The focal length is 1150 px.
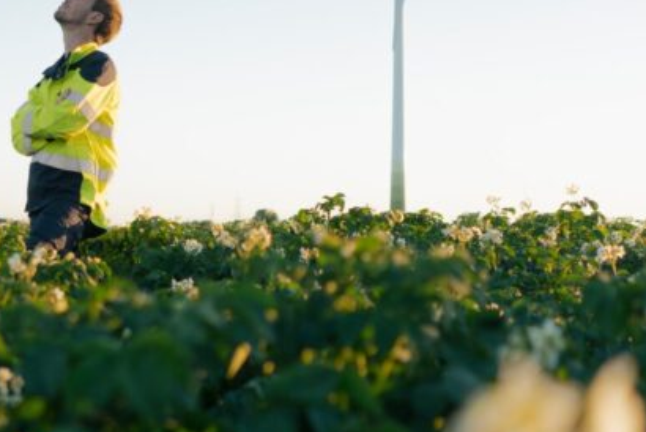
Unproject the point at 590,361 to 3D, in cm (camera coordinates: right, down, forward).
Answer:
(105, 58, 486)

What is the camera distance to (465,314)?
4.26 m

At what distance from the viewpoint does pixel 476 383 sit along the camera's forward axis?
3.35 meters

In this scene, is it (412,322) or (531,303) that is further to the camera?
(531,303)

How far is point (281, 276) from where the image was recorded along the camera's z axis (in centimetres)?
440

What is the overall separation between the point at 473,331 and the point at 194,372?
1.15m

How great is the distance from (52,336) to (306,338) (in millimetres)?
780

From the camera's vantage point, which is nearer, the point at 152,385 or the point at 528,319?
the point at 152,385

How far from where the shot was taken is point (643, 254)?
397 inches

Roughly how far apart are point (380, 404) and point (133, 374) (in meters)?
0.96

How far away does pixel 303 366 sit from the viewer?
123 inches

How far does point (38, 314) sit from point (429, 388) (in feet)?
3.83

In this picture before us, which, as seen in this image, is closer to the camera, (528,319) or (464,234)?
(528,319)

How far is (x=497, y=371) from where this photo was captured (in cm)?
369

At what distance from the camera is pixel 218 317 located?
3296mm

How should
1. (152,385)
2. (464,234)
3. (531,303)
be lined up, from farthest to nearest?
1. (464,234)
2. (531,303)
3. (152,385)

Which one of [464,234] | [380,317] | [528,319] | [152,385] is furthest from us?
[464,234]

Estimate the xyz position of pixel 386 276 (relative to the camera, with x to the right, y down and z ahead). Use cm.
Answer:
(19, 19, 361)

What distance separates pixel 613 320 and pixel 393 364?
1.01 metres

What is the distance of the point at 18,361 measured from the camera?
10.0ft

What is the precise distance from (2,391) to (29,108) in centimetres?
831

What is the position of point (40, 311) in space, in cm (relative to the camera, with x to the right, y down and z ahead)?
(-87, 30, 349)

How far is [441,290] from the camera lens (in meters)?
3.71
